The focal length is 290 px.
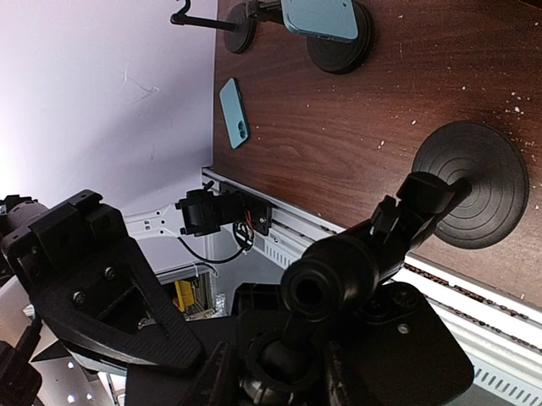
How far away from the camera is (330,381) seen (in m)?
0.071

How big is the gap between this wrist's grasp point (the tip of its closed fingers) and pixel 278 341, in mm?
14

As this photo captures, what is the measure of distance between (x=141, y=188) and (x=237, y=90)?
0.354 m

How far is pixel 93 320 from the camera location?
0.331ft

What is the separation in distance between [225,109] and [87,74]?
34.5 centimetres

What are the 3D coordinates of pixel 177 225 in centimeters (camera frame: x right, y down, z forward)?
(-17.7, 4.5, 50.1)

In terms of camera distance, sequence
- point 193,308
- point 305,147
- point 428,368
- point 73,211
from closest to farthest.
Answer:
1. point 428,368
2. point 73,211
3. point 305,147
4. point 193,308

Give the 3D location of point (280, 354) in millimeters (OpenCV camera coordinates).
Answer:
(2, 47, 79)

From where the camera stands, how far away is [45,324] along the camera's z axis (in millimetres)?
118

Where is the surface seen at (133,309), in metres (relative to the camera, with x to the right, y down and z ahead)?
(-0.075, 0.058, 0.133)

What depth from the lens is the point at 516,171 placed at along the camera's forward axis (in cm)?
16.9

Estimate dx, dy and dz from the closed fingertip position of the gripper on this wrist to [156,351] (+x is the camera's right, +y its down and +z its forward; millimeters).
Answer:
(-50, 7, 7)

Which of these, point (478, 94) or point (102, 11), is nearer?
point (478, 94)

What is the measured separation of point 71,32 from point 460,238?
0.788m

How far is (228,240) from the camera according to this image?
0.709m

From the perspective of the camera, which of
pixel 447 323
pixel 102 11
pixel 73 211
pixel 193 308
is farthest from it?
pixel 193 308

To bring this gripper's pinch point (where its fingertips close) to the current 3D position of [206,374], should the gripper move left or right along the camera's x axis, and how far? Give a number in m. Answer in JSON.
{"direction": "left", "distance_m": 0.021}

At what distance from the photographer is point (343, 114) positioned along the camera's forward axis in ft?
1.226

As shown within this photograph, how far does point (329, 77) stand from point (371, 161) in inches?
5.42

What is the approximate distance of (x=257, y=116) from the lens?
0.532m

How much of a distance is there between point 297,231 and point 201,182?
39.0 centimetres

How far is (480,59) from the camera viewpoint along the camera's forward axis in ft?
0.702

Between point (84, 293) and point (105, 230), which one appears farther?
point (105, 230)

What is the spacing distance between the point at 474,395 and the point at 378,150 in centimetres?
35.2

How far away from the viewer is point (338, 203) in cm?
40.9

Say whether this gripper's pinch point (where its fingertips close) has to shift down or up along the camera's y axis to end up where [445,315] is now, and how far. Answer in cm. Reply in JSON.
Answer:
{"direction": "down", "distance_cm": 8.4}

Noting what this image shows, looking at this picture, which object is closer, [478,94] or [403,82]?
[478,94]
